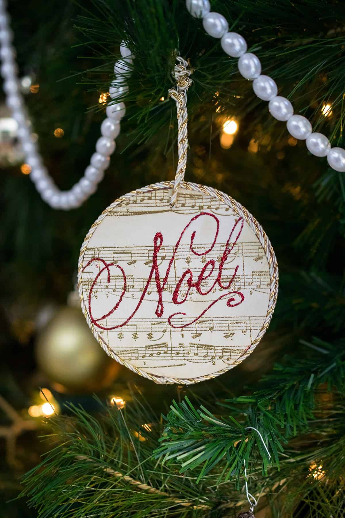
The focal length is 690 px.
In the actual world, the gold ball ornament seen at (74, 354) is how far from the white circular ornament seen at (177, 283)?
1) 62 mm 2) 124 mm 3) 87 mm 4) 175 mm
4)

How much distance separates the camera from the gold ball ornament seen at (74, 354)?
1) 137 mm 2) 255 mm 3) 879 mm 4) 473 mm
4)

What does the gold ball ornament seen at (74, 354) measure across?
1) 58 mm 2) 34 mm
1)

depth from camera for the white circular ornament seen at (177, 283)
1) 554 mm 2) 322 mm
2)

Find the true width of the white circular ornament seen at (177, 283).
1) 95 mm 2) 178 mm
1)

